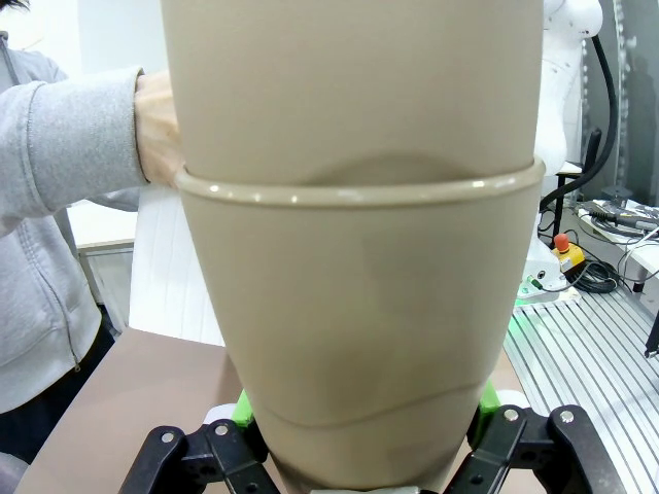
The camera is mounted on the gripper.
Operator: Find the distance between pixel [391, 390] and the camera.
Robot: 73 mm
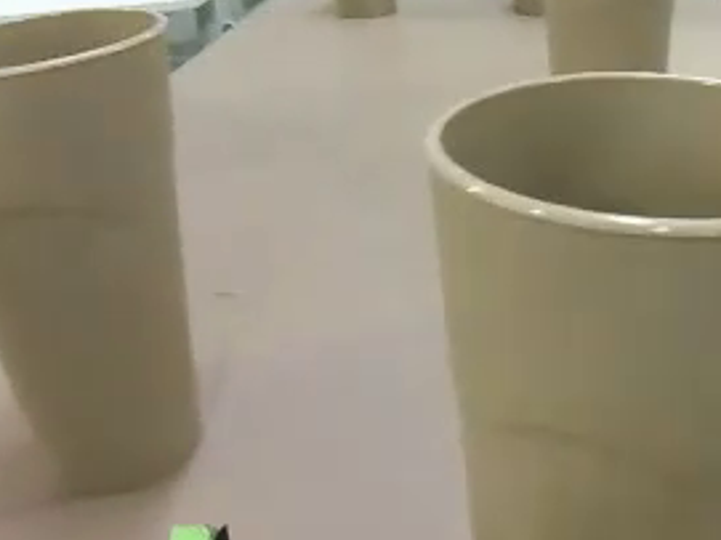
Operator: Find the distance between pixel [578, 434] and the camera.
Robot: 164 mm
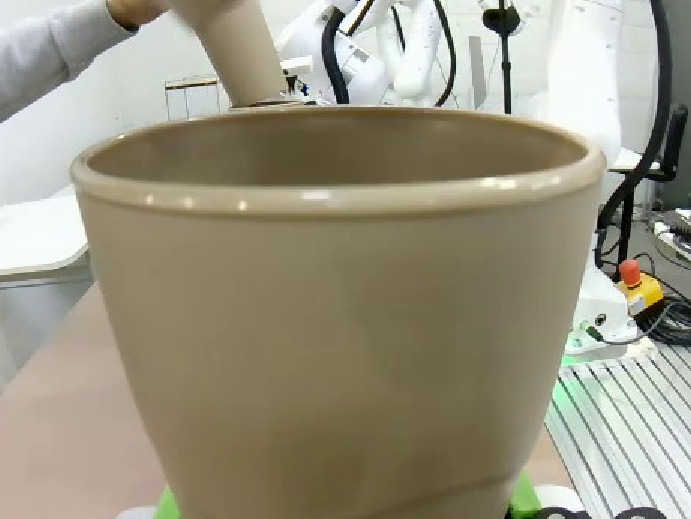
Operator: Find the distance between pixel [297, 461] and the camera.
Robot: 66 mm
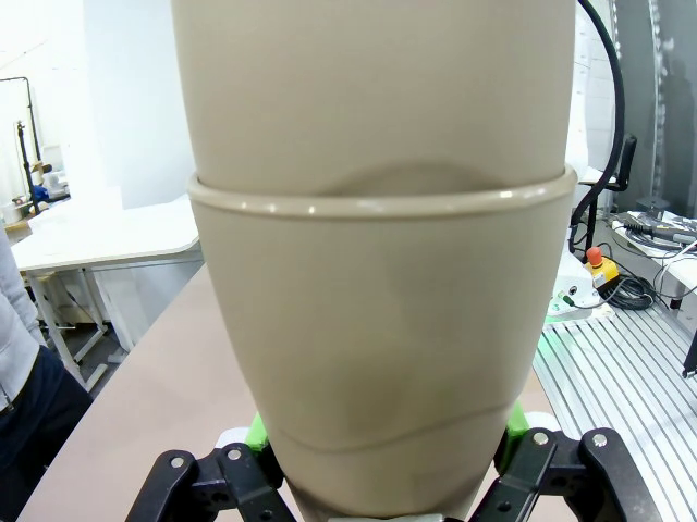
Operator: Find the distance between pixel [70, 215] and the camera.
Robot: 1134 mm
